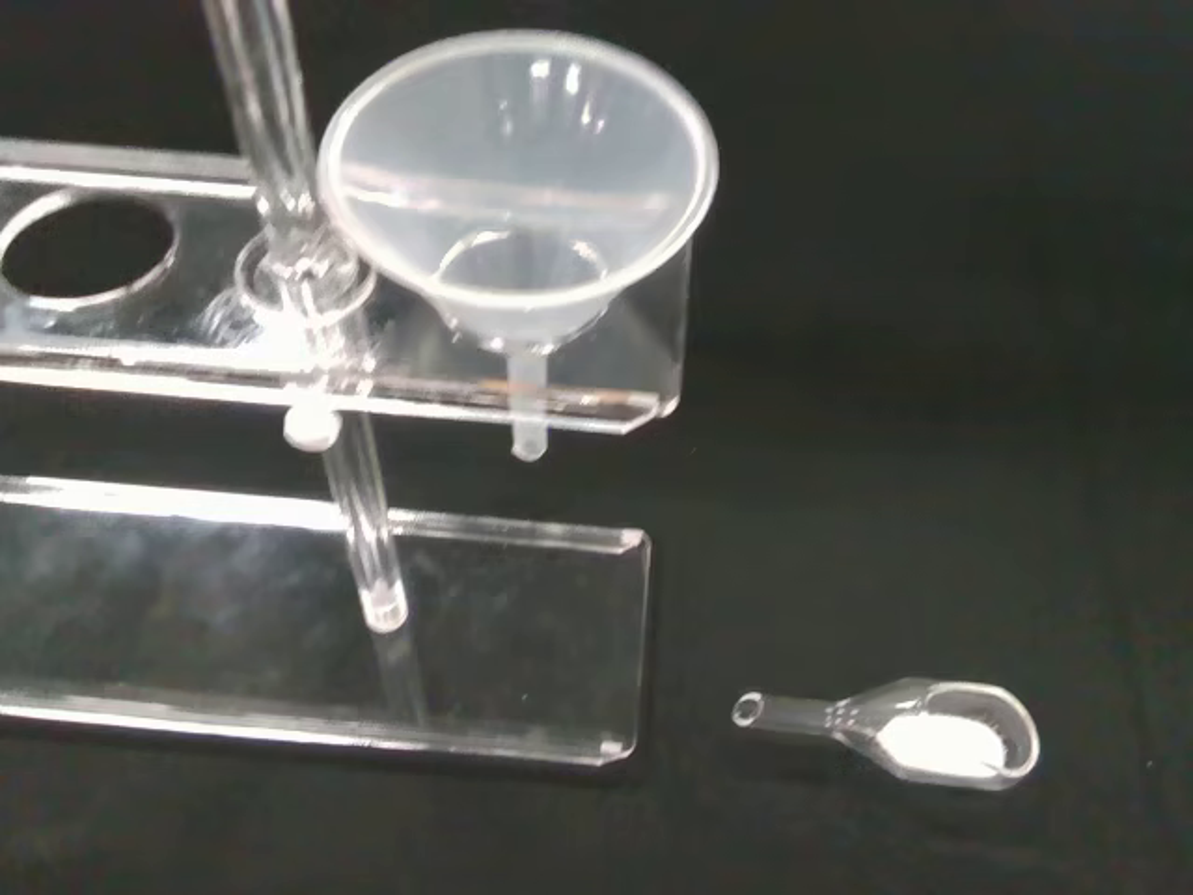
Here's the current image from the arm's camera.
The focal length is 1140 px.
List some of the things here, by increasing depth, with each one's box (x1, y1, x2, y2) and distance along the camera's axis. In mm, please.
glass tube: [203, 0, 408, 632]; 287 mm
clear plastic funnel: [319, 32, 718, 459]; 299 mm
white powder: [876, 714, 1007, 779]; 412 mm
clear glass scoop: [733, 679, 1040, 791]; 413 mm

